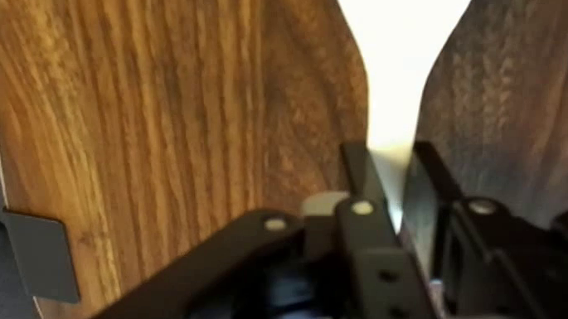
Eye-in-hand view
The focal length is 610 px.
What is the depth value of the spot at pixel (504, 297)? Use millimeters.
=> about 101 millimeters
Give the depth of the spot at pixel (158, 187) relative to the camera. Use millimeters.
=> about 230 millimeters
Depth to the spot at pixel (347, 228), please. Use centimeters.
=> about 12.1 centimeters
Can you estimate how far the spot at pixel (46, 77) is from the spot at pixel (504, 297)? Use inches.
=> about 6.7 inches
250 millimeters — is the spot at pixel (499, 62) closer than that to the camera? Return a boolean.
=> true
